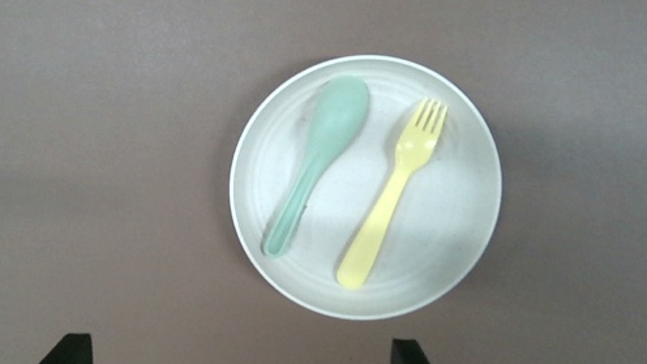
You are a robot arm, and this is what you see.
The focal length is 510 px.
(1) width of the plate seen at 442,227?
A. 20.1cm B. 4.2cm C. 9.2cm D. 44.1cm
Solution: A
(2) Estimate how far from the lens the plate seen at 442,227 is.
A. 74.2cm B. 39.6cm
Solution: B
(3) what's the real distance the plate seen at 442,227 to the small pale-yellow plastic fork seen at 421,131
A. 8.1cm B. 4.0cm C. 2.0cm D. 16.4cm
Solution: A
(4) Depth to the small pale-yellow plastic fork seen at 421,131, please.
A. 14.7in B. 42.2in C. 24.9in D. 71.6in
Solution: A
